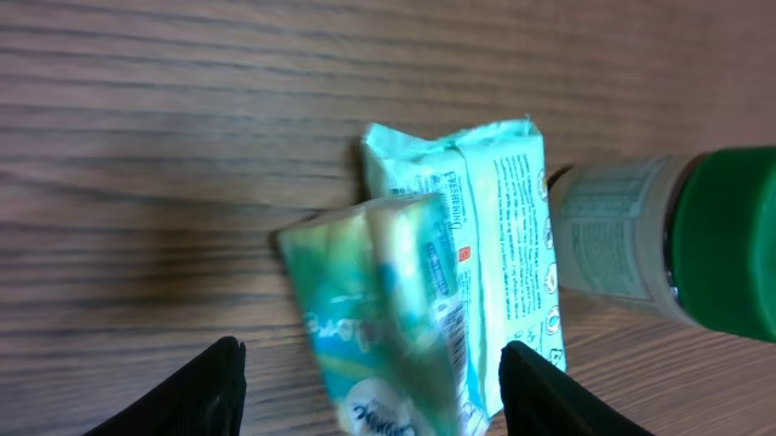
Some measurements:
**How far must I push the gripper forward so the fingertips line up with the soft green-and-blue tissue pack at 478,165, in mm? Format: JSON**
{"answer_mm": 58}

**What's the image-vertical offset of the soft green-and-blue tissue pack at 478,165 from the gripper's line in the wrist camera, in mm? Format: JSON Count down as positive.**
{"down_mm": -31}

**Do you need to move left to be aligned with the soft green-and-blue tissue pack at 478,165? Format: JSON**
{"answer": false}

